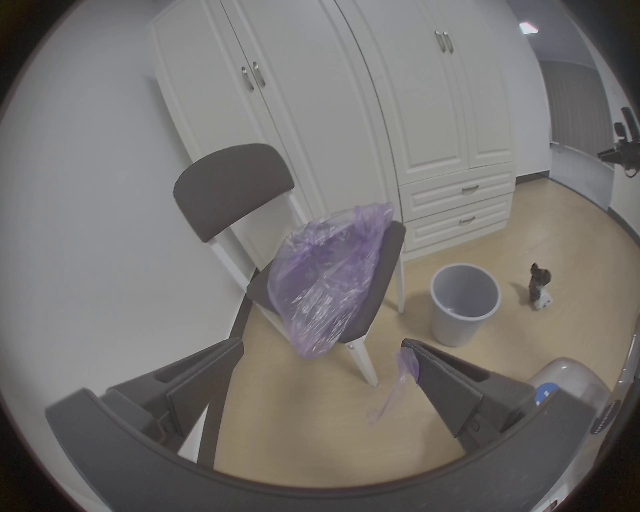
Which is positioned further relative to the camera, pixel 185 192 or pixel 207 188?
pixel 207 188

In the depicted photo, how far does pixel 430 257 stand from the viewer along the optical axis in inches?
34.70

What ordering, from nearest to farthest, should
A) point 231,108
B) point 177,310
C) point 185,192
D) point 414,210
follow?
point 185,192 → point 231,108 → point 177,310 → point 414,210

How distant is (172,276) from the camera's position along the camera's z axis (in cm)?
60.8

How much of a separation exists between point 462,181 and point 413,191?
0.275 meters

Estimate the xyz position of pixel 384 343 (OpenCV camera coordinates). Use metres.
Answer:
(0.259, 0.348, 0.620)

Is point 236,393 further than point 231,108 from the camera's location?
Yes

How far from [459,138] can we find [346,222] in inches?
27.58

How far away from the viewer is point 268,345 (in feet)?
2.617

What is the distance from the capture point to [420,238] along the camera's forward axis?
0.833m

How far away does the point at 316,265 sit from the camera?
1.196 ft

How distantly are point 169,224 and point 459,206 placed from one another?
1425 millimetres

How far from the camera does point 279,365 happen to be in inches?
27.22

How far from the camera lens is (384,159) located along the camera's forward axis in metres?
0.619

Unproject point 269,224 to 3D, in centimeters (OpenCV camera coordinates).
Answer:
(-23.2, -14.9, 78.2)

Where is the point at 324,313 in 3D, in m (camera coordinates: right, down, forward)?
(0.007, 0.086, 0.255)

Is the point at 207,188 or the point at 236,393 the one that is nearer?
the point at 207,188

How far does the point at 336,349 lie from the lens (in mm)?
679

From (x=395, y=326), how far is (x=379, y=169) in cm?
65.8

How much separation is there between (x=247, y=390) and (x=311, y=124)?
113.9 centimetres

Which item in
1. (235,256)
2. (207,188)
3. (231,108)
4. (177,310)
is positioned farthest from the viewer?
(235,256)

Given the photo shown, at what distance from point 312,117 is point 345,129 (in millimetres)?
131

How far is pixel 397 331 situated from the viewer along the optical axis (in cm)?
64.0
